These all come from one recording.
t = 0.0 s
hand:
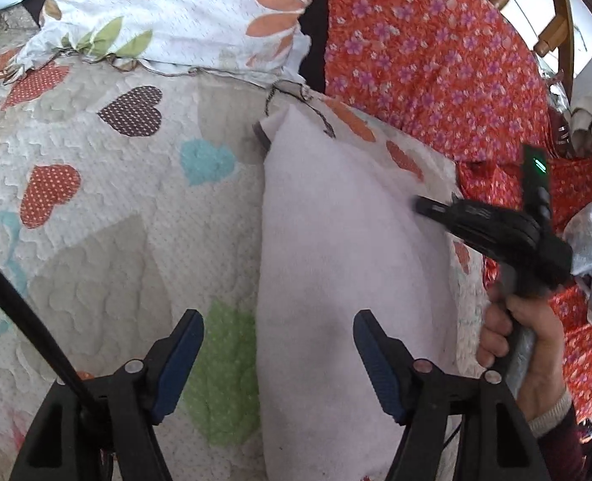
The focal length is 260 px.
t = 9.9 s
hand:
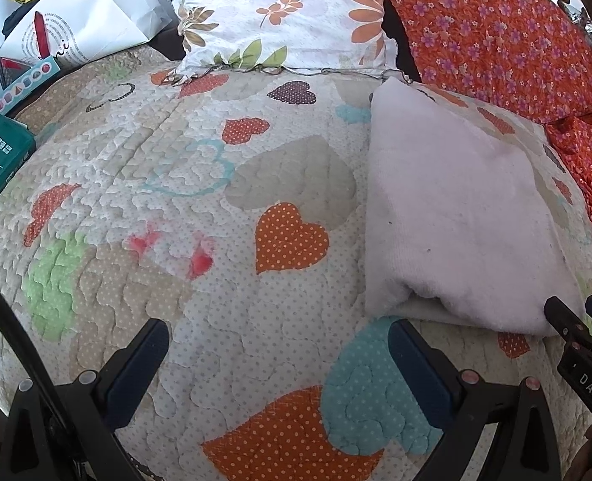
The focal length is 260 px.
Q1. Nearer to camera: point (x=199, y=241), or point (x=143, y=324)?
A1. point (x=143, y=324)

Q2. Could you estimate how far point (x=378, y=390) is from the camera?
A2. 12.2 cm

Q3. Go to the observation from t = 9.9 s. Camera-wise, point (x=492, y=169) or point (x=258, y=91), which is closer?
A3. point (x=492, y=169)

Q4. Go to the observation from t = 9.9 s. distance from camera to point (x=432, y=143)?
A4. 18.5 cm

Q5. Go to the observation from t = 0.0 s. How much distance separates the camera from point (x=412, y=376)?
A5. 6.9 cm

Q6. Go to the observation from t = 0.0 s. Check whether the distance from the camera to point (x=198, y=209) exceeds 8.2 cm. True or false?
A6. true

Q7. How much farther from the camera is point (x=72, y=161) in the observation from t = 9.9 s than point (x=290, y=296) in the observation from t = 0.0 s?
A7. 8.4 cm

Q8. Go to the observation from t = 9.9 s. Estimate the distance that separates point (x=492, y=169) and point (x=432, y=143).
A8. 7.0 cm

